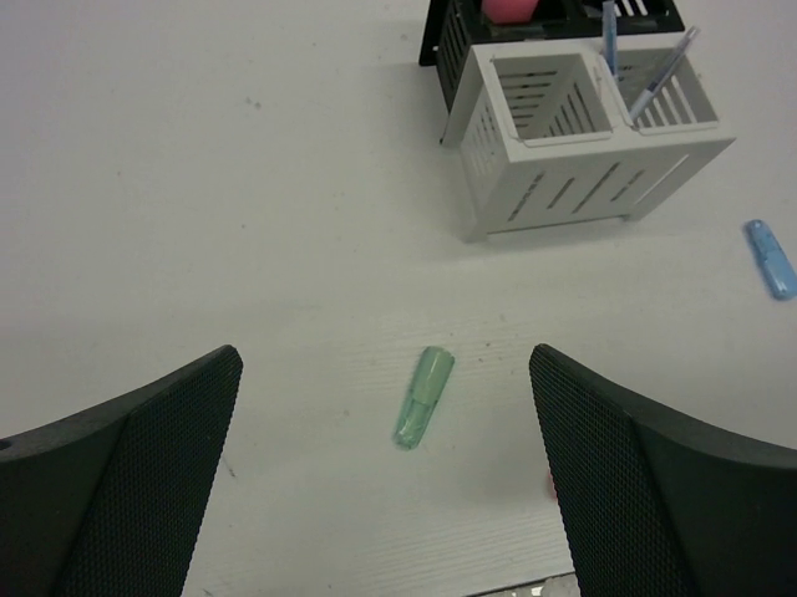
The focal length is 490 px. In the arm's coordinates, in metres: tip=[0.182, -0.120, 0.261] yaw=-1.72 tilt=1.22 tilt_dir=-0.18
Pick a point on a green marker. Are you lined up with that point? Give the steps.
Green marker: at (436, 363)
Going straight down, the gripper lands at: (363, 451)
Error right in the picture ≈ 0.058 m
Error up in the picture ≈ 0.069 m
Picture right, in the arm's axes = (cos(yaw), sin(yaw)) = (cos(-1.72), sin(-1.72)) = (-0.149, -0.989)
Picture up, in the arm's axes = (-sin(yaw), cos(yaw)) = (0.989, -0.149)
Move = error right · picture right + error up · picture up = 0.058 · (-0.149, -0.989) + 0.069 · (0.989, -0.149) = (0.060, -0.068) m
New position = tip + move = (0.182, -0.120) + (0.060, -0.068) = (0.242, -0.188) m
Length of the move = √(0.060² + (-0.068)²) = 0.091 m
Lined up (within 0.02 m)? 0.091 ≥ 0.02, so no
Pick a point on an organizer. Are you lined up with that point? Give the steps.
Organizer: at (554, 152)
Going straight down, the gripper lands at: (363, 451)
Error right in the picture ≈ 0.125 m
Error up in the picture ≈ 0.192 m
Picture right, in the arm's axes = (cos(yaw), sin(yaw)) = (cos(-1.72), sin(-1.72)) = (-0.149, -0.989)
Picture up, in the arm's axes = (-sin(yaw), cos(yaw)) = (0.989, -0.149)
Move = error right · picture right + error up · picture up = 0.125 · (-0.149, -0.989) + 0.192 · (0.989, -0.149) = (0.171, -0.152) m
New position = tip + move = (0.182, -0.120) + (0.171, -0.152) = (0.353, -0.272) m
Length of the move = √(0.171² + (-0.152)²) = 0.229 m
Lined up (within 0.02 m)? 0.229 ≥ 0.02, so no
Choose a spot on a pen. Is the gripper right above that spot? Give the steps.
Pen: at (679, 52)
Going straight down, the gripper lands at: (363, 451)
Error right in the picture ≈ 0.239 m
Error up in the picture ≈ 0.295 m
Picture right, in the arm's axes = (cos(yaw), sin(yaw)) = (cos(-1.72), sin(-1.72)) = (-0.149, -0.989)
Picture up, in the arm's axes = (-sin(yaw), cos(yaw)) = (0.989, -0.149)
Move = error right · picture right + error up · picture up = 0.239 · (-0.149, -0.989) + 0.295 · (0.989, -0.149) = (0.256, -0.280) m
New position = tip + move = (0.182, -0.120) + (0.256, -0.280) = (0.438, -0.400) m
Length of the move = √(0.256² + (-0.280)²) = 0.379 m
Lined up (within 0.02 m)? 0.379 ≥ 0.02, so no
